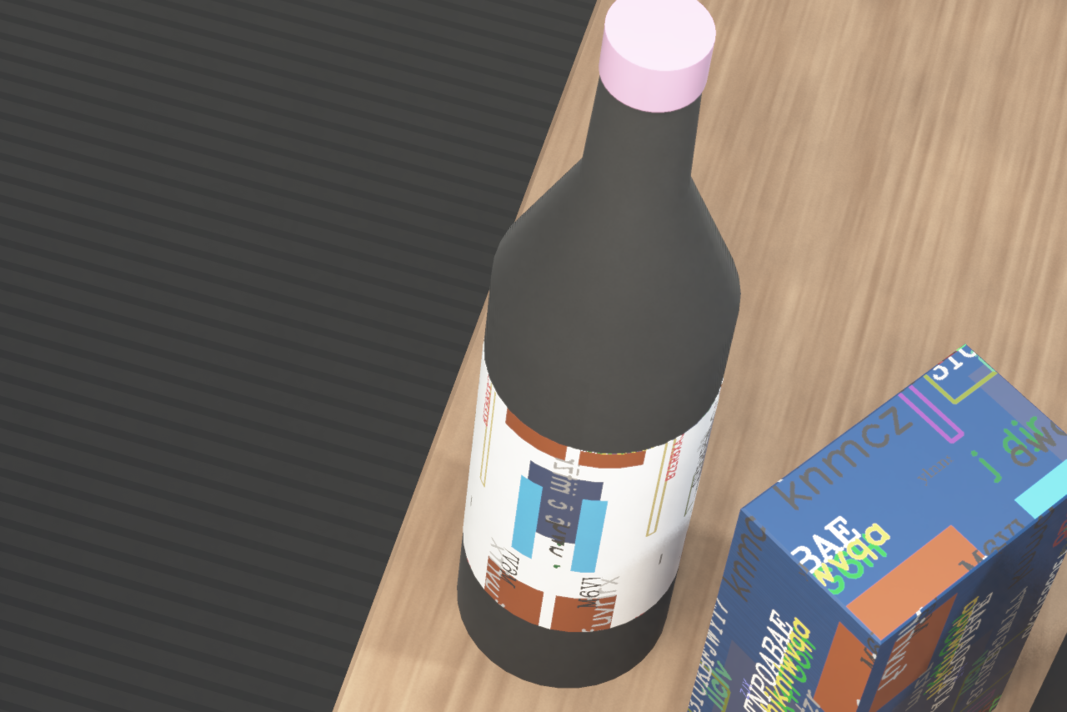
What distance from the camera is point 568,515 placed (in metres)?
0.88

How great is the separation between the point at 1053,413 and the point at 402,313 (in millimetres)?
958

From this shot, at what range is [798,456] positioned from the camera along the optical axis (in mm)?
1031

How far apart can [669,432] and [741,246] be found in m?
0.25

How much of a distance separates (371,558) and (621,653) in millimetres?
899

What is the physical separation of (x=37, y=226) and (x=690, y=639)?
109.8 centimetres

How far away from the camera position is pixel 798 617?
83.6 cm

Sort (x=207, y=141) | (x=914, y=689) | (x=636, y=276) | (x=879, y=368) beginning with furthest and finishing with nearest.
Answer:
(x=207, y=141), (x=879, y=368), (x=914, y=689), (x=636, y=276)

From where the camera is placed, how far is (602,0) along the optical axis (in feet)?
3.79

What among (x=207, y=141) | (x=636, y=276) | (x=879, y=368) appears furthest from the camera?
(x=207, y=141)

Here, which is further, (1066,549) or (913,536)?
(1066,549)

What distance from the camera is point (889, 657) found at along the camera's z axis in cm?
82.3

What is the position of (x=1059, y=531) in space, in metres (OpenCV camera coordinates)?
(0.164, 0.055, 0.862)

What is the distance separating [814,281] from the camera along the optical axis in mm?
1079

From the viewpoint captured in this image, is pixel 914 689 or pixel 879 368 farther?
pixel 879 368

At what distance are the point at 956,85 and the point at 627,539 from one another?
1.114 ft

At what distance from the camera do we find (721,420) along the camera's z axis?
1037 millimetres

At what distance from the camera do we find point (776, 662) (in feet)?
2.83

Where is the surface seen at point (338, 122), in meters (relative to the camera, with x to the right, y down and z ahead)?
(-0.145, -0.174, 2.058)

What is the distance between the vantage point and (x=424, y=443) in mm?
1900

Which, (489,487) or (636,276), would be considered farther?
(489,487)

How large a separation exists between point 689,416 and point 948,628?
0.337ft

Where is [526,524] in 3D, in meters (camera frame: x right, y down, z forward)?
(-0.002, 0.054, 0.889)
